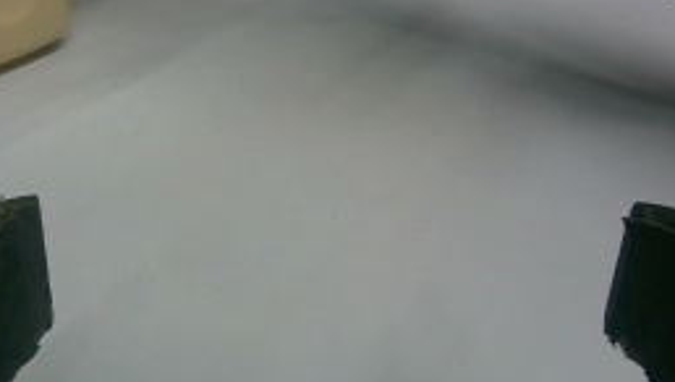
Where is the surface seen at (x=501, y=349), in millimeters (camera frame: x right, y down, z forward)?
(53, 52, 193)

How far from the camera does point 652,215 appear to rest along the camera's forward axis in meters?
0.08

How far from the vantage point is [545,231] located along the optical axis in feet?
0.80

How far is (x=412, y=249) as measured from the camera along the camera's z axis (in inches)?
8.63

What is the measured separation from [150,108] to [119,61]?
0.04 meters

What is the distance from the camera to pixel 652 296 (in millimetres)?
83

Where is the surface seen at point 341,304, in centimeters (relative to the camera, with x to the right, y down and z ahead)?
(0.1, 3.8, 19.3)

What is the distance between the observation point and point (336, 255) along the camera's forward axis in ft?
0.69

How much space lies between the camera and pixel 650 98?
35.7 cm

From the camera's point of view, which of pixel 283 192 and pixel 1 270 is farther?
pixel 283 192

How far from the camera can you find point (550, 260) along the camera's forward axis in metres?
0.23

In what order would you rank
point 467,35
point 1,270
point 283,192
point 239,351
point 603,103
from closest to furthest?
1. point 1,270
2. point 239,351
3. point 283,192
4. point 603,103
5. point 467,35

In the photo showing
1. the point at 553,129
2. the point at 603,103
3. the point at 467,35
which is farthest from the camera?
the point at 467,35

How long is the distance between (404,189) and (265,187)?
59mm

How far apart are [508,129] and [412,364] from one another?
0.16 meters

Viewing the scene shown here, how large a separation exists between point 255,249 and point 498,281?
0.09 meters

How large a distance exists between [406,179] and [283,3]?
17.2 cm

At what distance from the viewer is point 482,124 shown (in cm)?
29.8

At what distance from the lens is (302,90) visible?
0.29 m

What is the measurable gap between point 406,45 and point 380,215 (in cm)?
15.7

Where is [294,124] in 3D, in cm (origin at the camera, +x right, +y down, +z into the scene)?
(-2.1, -3.1, 26.5)

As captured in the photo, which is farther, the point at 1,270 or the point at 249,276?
the point at 249,276

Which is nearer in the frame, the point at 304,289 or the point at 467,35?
the point at 304,289
